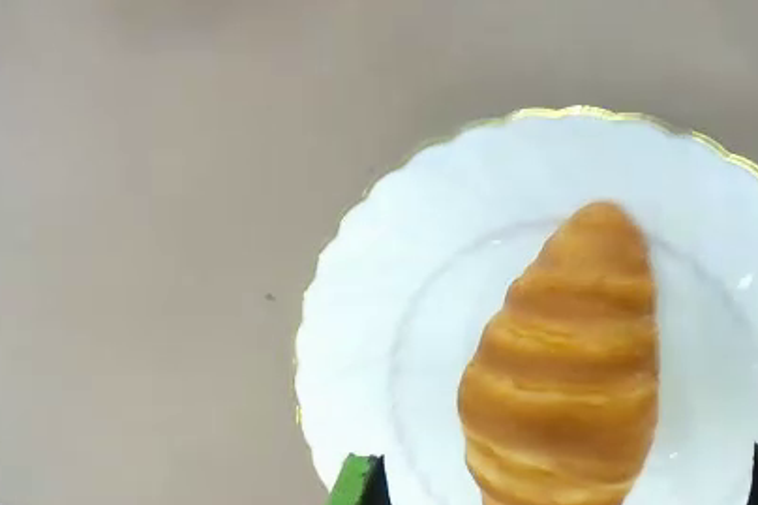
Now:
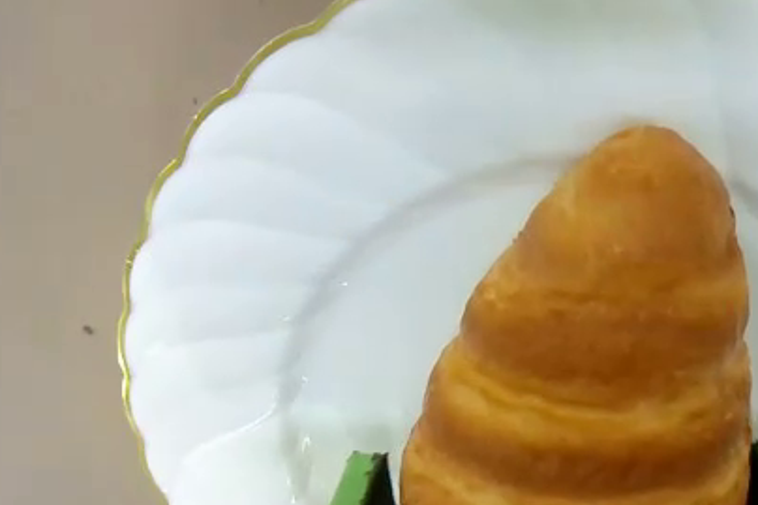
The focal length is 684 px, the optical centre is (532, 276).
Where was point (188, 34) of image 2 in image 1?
[408, 119]
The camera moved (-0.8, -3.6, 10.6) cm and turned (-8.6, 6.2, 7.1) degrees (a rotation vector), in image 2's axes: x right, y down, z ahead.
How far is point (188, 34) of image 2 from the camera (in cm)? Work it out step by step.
Same point in image 1: (408, 119)
Lens distortion: too large to triangulate
Depth by eye ≈ 13.0 cm
